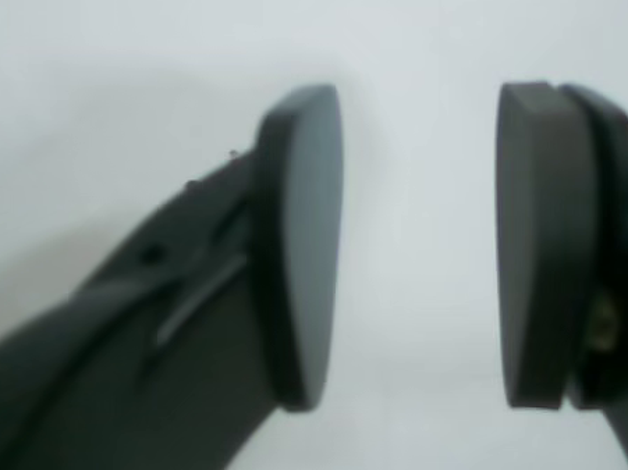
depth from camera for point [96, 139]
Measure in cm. 17.4 cm
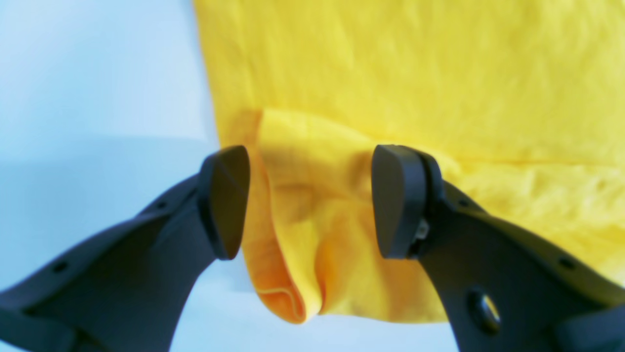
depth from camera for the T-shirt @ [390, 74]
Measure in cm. 13.0 cm
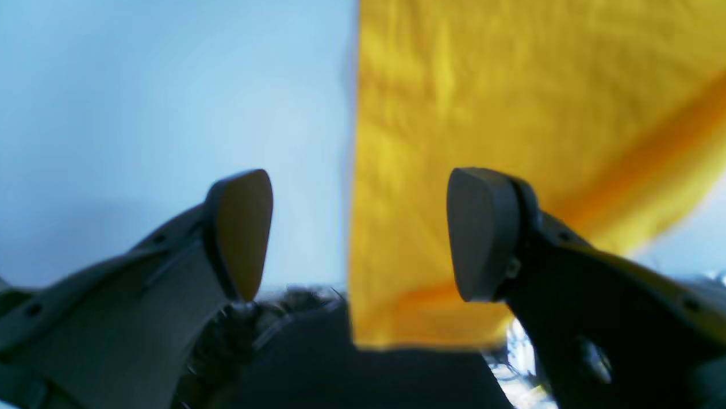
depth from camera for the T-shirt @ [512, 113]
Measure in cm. 19.0 cm
